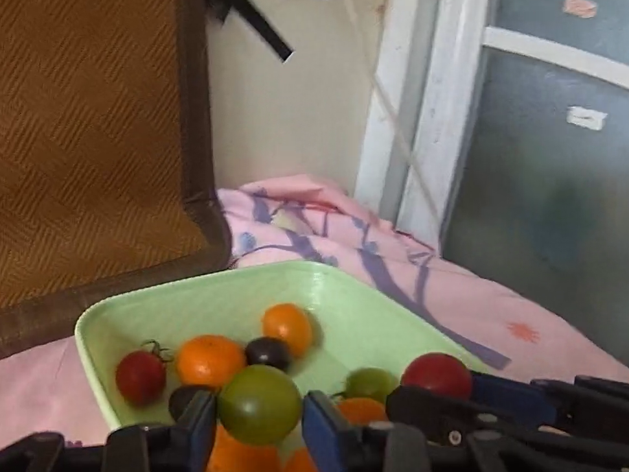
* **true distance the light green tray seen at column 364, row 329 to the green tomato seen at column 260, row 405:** 0.162 m
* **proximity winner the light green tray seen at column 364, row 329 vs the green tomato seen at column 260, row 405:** the green tomato
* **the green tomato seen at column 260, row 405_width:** 0.025 m
